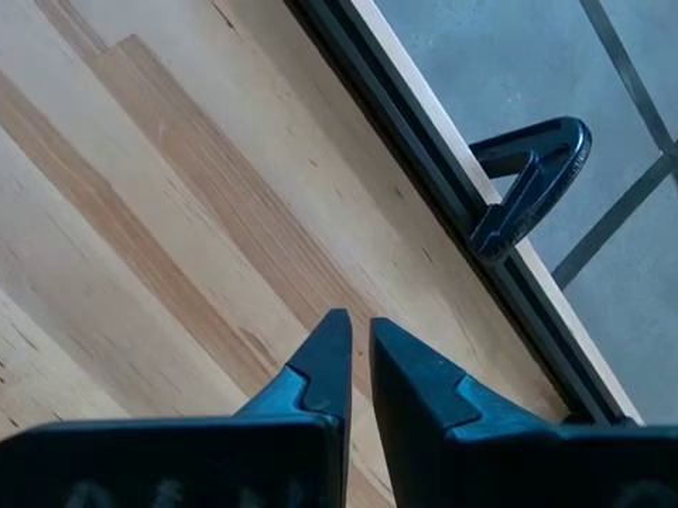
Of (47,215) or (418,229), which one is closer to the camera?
(47,215)

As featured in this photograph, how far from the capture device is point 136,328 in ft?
0.681

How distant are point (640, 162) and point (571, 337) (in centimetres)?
157.0

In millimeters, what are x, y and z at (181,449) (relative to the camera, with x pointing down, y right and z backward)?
(15, -12, -35)

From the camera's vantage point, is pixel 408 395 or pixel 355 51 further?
pixel 355 51

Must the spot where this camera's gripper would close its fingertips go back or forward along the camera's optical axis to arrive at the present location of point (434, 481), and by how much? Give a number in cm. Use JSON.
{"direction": "back", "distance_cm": 4.5}

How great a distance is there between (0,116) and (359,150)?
164 millimetres

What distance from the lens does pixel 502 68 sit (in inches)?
52.38

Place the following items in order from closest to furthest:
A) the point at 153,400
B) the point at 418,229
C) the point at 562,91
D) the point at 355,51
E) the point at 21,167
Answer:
the point at 21,167
the point at 153,400
the point at 355,51
the point at 418,229
the point at 562,91

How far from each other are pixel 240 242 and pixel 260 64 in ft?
0.292

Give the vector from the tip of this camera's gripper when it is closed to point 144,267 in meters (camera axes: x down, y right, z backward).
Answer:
(-0.013, -0.097, -0.099)

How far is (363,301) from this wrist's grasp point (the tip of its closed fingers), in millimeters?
140

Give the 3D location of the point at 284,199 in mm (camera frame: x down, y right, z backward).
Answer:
(-27, -28, -232)

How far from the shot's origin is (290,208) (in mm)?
234

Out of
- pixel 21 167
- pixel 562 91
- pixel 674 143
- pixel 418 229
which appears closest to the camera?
pixel 21 167

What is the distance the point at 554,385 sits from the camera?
297 millimetres

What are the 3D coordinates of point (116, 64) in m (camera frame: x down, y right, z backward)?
(-0.086, -0.100, -0.203)

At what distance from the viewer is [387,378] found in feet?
0.283

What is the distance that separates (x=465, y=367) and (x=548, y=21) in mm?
1463

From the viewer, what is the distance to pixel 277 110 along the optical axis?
23.1 cm

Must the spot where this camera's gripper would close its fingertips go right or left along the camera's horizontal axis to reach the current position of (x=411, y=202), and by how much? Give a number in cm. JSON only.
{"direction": "right", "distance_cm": 3.3}

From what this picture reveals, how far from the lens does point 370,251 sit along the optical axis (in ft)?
0.821

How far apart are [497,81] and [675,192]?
0.819 metres

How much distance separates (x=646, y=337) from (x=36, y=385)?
6.005ft

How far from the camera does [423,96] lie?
0.807 ft

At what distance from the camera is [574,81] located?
4.694 ft
